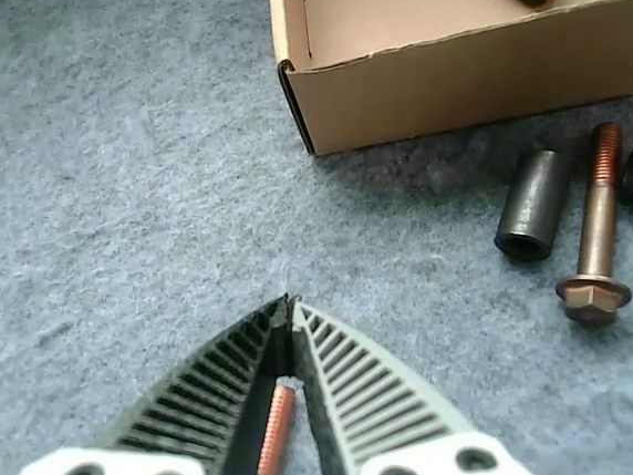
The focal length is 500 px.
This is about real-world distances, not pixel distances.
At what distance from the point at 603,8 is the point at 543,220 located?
0.212ft

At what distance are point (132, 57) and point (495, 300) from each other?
0.209 meters

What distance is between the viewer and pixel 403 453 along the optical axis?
77 mm

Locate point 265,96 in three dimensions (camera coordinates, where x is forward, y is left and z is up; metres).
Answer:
(0.225, 0.023, 0.064)

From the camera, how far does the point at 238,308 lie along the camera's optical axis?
7.29 inches

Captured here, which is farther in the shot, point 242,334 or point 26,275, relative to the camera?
point 26,275

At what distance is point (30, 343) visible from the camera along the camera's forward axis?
197 mm

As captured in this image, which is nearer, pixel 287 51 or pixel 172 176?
pixel 287 51

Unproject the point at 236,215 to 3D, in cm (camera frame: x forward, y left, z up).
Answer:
(20.2, 3.3, 0.9)

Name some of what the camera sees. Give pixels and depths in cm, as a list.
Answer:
- copper bolt (278,433): 15.8 cm

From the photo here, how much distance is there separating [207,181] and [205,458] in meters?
0.147

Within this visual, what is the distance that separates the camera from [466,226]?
181 millimetres

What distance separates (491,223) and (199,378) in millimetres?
123

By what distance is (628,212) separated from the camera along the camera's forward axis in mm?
171

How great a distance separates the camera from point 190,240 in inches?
7.92

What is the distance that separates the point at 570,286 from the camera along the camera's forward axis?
0.154 m

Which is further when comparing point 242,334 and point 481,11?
point 481,11

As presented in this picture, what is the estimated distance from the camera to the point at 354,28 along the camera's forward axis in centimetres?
22.8
